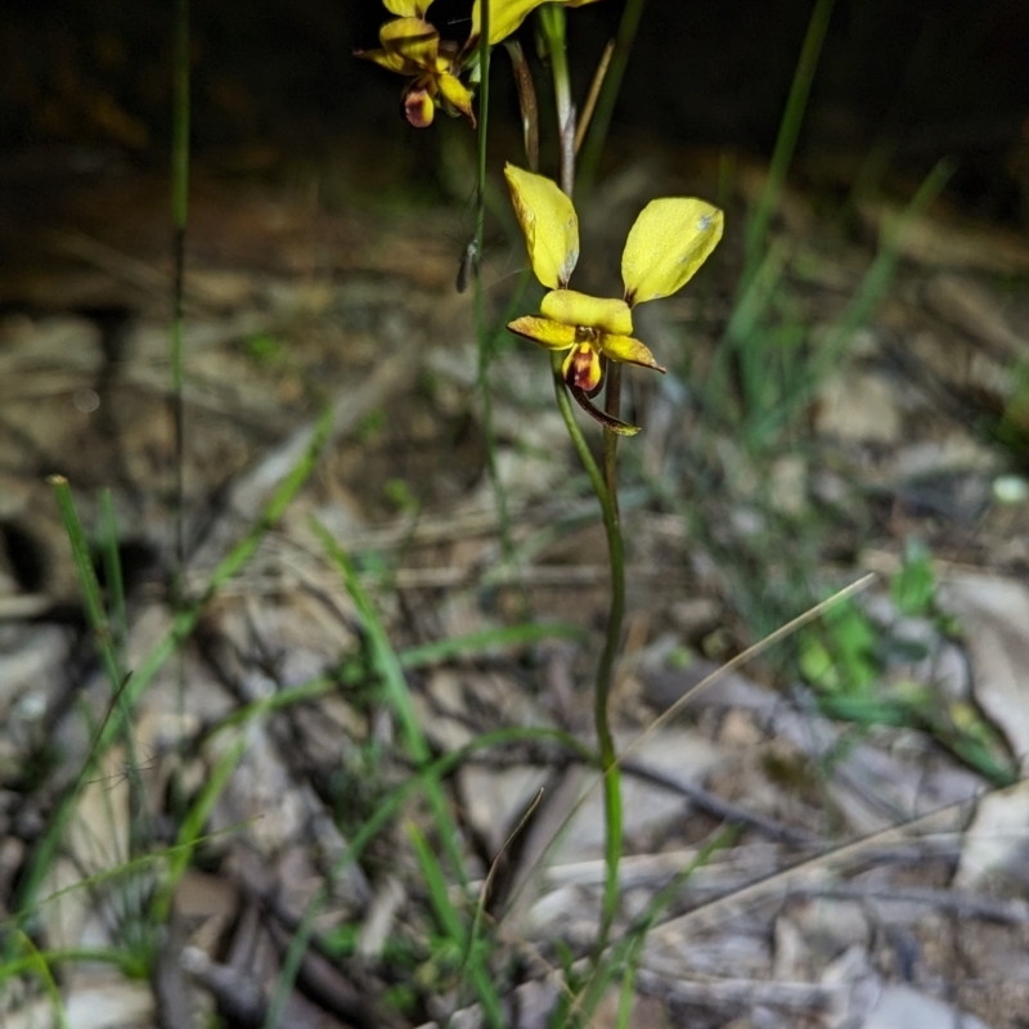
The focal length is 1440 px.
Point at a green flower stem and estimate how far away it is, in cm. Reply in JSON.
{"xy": [560, 89], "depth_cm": 20.1}
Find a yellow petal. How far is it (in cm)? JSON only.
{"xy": [544, 225], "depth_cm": 19.5}
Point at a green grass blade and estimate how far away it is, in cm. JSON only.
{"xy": [161, 648], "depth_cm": 27.7}
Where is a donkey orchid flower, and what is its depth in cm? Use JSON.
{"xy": [641, 273], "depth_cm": 20.3}
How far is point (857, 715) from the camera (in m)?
0.314
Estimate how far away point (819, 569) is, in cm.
36.1
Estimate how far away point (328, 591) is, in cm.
34.2
